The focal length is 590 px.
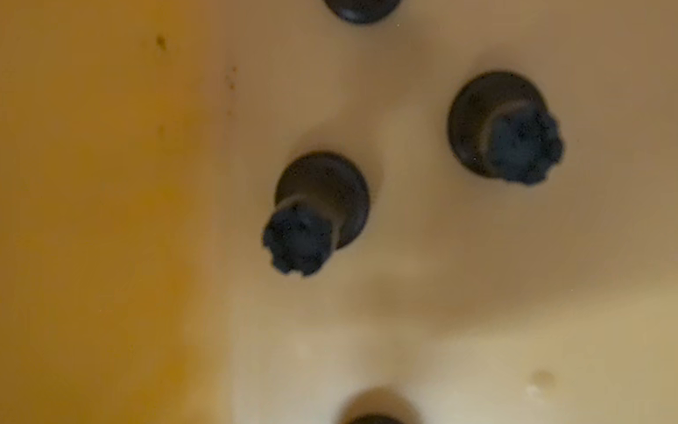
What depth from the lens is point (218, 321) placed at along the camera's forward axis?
0.118 meters

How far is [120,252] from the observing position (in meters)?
0.089

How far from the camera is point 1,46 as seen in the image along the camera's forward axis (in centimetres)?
6.4

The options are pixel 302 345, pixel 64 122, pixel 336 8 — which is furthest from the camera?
pixel 302 345

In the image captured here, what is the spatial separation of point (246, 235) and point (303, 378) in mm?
31

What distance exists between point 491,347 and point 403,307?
20 millimetres

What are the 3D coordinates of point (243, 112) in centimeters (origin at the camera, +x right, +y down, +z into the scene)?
(-1.8, -1.7, 11.0)

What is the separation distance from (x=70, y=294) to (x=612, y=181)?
0.305 ft

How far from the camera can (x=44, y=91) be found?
0.071 meters

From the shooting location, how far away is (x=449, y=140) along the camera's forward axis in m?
0.106

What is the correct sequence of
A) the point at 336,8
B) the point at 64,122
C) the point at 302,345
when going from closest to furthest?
the point at 64,122, the point at 336,8, the point at 302,345

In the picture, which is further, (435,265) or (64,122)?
(435,265)

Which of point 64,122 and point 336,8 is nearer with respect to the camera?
point 64,122

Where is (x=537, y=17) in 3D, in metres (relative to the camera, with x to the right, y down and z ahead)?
(0.035, -0.032, 0.102)

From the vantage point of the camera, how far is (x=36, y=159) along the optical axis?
0.070 metres

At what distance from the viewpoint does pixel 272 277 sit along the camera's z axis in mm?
117

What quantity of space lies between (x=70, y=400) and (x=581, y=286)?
0.090m

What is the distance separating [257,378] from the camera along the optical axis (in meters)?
0.123

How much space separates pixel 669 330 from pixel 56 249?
11.0 centimetres

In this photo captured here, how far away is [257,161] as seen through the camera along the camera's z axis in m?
0.112

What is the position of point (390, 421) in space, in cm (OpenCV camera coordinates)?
(1.1, 4.1, 12.2)

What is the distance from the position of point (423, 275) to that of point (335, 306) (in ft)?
0.060

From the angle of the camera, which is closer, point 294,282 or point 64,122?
point 64,122
